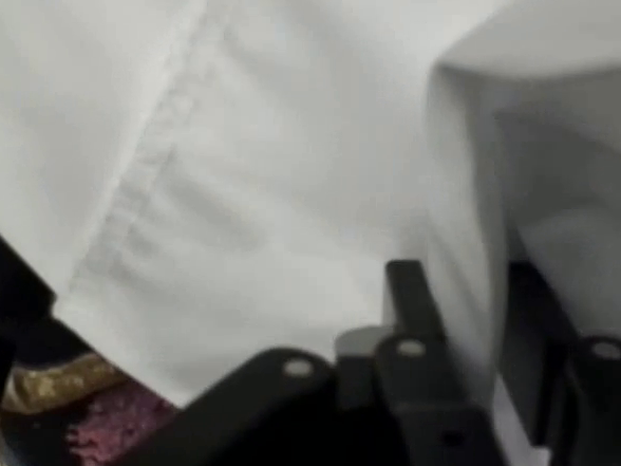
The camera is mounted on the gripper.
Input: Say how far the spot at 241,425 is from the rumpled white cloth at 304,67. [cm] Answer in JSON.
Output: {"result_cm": 8.3}
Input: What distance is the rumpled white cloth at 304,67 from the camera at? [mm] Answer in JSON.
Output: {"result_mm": 160}
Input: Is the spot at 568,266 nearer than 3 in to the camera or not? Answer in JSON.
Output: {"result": false}
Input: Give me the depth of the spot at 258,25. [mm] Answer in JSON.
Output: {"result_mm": 159}
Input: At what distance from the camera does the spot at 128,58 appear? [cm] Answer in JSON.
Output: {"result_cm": 16.6}
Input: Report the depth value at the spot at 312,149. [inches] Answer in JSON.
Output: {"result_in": 6.6}
